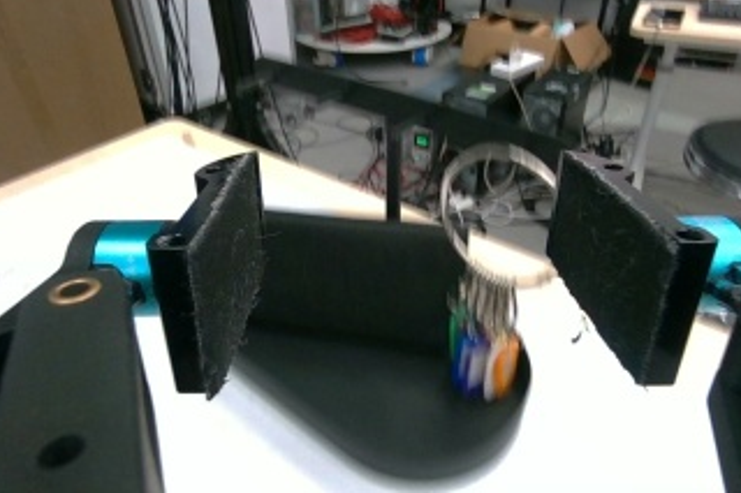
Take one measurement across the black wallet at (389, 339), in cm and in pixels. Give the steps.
Physical span ≈ 16.5 cm
Edge pixels: (365, 463), (412, 223)
Span in pixels = √((412 - 365)² + (463 - 223)²) = 245 px
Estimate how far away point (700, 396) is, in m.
0.354
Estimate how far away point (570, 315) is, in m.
0.422
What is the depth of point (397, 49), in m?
2.872
